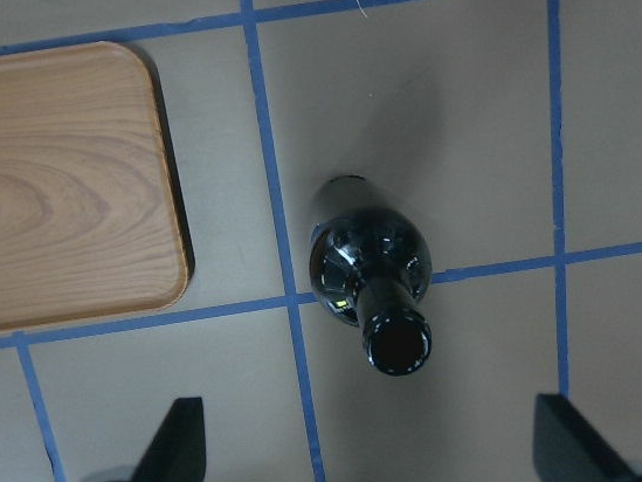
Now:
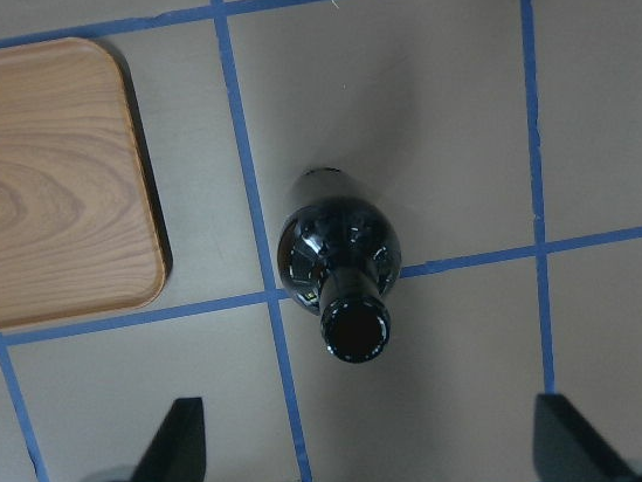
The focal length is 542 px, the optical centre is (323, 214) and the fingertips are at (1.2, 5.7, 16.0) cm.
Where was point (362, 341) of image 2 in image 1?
[404, 355]
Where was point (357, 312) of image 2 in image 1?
[399, 327]
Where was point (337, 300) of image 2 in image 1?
[379, 314]
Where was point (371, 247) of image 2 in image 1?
[403, 258]
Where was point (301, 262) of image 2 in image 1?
[334, 272]
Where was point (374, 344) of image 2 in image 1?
[416, 358]
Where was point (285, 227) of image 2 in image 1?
[317, 236]
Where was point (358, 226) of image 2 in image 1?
[390, 237]
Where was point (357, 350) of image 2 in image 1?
[399, 363]
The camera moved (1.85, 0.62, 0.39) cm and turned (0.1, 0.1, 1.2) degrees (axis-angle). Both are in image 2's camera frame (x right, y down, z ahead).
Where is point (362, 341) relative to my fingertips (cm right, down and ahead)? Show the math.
In image 1: (404, 355)
Lens distortion: small
With the camera's turn undone = (404, 355) rotated by (-0.1, -0.1, -1.2) degrees = (406, 354)
Parallax in x = 406 - 362 = 44 px
Pixels from centre = 406 - 323 = 83 px
Depth = (focal length · move right - pixels from centre · move ahead) / parallax = (542 · 1.85 - 83 · 0.39) / 44 = (1002.7 - 32.37) / 44 = 970.33 / 44 = 22.1 cm
Right of the camera = (x - centre x) · depth / focal length = (362 - 323) · 22.1 / 542 = 1.6 cm
Down from the camera = (y - centre y) · depth / focal length = (341 - 214) · 22.1 / 542 = 5.2 cm
From the fingertips = (right, down, depth) - fingertips = (1.6, 5.2, 22.1) - (1.2, 5.7, 16.0) = (0.4, -0.5, 6.1) cm
Between the fingers? no
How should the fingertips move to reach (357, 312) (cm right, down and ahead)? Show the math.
In image 1: (399, 327)
Lens distortion: small
With the camera's turn undone = (399, 327) rotated by (-0.1, -0.1, -1.2) degrees = (400, 326)
Parallax in x = 400 - 357 = 43 px
Pixels from centre = 400 - 323 = 77 px
Depth = (focal length · move right - pixels from centre · move ahead) / parallax = (542 · 1.85 - 77 · 0.39) / 43 = (1002.7 - 30.03) / 43 = 972.67 / 43 = 22.6 cm
Right of the camera = (x - centre x) · depth / focal length = (357 - 323) · 22.6 / 542 = 1.4 cm
Down from the camera = (y - centre y) · depth / focal length = (312 - 214) · 22.6 / 542 = 4.1 cm
From the fingertips = (right, down, depth) - fingertips = (1.4, 4.1, 22.6) - (1.2, 5.7, 16.0) = (0.2, -1.6, 6.6) cm
Between the fingers? no
